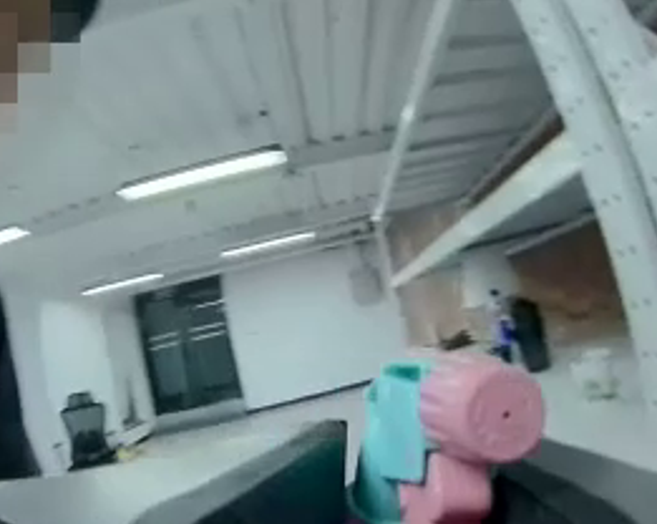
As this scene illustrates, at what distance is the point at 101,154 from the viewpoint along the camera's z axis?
270.5 cm

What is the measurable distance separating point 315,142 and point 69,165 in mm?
2051

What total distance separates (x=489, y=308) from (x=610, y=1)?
92.9 cm

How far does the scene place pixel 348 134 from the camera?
3.29 metres

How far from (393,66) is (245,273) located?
4.41m

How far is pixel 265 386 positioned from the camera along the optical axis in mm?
5948

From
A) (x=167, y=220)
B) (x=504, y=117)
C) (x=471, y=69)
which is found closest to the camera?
(x=471, y=69)

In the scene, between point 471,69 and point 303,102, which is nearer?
point 471,69

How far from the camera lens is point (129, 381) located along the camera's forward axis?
5.68m

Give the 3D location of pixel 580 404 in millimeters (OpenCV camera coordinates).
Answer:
(455, 273, 589)

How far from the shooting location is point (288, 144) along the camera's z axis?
3.26 meters

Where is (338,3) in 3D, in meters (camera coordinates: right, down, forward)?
(0.017, -1.361, 1.764)

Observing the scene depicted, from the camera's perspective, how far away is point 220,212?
4448 millimetres

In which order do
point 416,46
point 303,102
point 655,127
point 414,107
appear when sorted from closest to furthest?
point 655,127
point 414,107
point 416,46
point 303,102

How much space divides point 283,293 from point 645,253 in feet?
19.45

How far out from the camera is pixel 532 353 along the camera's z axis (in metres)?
0.88

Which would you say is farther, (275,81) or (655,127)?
(275,81)

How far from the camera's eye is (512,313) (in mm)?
912

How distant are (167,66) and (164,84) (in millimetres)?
158

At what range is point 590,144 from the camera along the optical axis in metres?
0.35

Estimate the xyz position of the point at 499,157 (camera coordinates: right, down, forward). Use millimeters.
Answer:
(821, -506, 1670)

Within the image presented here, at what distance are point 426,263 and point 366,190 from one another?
3691 mm
